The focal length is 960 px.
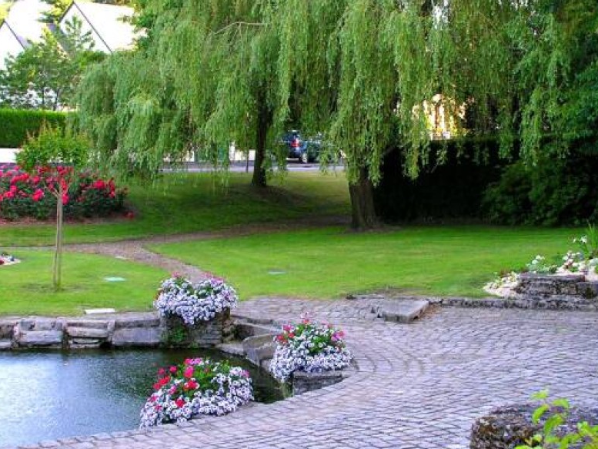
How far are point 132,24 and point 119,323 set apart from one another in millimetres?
19699

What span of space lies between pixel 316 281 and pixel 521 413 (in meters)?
10.3

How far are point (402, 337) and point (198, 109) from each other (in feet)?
34.5

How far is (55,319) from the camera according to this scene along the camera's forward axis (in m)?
12.0

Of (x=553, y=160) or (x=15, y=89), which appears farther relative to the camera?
(x=15, y=89)

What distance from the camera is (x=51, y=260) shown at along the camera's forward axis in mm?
17915

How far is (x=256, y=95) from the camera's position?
809 inches

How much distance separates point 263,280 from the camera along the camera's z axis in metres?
15.9

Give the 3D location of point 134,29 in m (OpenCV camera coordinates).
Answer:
(-5.47, -6.50, 32.48)

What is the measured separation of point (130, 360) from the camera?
36.6 feet

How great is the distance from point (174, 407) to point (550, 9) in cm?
1495

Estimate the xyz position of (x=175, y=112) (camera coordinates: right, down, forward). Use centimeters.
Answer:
(-265, -243, 2101)

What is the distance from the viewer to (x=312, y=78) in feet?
64.7

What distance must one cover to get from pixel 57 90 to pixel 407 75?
24112mm

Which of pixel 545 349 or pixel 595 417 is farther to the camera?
pixel 545 349

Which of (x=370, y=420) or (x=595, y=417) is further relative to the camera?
(x=370, y=420)

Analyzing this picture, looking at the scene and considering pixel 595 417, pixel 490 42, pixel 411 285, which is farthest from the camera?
pixel 490 42

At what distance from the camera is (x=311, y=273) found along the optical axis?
1657cm

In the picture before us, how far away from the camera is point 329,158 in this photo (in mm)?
20003

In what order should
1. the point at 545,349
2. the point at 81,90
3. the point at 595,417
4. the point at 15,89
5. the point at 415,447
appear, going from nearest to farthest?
the point at 595,417 → the point at 415,447 → the point at 545,349 → the point at 81,90 → the point at 15,89

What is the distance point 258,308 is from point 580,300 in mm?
4402

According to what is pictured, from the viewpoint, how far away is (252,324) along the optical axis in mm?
11998

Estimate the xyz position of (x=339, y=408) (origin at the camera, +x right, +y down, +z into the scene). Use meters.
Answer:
(0.32, 1.47, 7.64)
